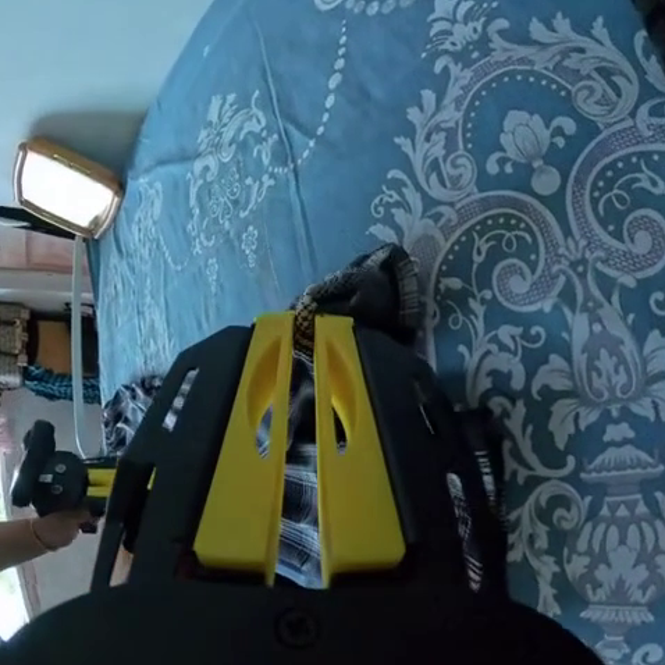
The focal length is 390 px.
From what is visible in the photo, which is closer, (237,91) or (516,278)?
(516,278)

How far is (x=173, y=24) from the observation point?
61.8 centimetres

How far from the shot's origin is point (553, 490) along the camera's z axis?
19.2 cm

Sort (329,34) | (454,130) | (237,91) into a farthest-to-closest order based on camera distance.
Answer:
(237,91) → (329,34) → (454,130)

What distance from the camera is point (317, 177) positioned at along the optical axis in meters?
0.36

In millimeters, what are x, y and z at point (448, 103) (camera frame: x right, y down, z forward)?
(86, -161, 245)

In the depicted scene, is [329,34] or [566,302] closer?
[566,302]

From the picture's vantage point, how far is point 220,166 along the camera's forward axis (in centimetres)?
52.1

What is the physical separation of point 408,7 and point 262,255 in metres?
0.29

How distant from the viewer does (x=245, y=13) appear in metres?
0.48

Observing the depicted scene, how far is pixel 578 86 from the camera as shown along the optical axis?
17.8cm

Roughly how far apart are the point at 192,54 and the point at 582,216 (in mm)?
792

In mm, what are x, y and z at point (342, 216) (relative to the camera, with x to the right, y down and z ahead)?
(10, -100, 329)

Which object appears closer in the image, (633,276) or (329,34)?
(633,276)

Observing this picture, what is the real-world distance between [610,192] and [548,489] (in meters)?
0.16

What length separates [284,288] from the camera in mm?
391

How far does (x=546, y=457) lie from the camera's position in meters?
0.20

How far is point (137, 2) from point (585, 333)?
89.8cm

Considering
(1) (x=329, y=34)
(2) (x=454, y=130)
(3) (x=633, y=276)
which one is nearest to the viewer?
(3) (x=633, y=276)

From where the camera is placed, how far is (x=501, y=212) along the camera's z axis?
22.3 centimetres

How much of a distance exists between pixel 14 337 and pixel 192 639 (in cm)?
296.0

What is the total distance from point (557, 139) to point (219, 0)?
72.2 cm

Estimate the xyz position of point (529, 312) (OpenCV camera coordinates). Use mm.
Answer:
(114, -11, 210)
